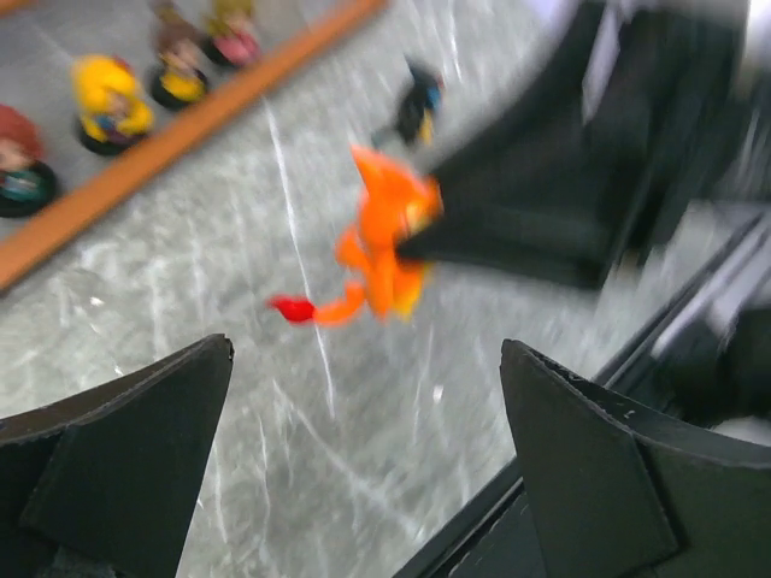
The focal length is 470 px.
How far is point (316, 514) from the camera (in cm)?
29.8
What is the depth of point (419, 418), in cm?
34.4
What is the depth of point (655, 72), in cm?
14.6
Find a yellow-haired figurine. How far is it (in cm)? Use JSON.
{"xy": [113, 113], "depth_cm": 30.6}
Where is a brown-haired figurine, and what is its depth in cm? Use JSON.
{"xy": [177, 84], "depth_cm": 34.9}
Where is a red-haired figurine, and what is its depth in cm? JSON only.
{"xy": [28, 180], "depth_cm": 28.4}
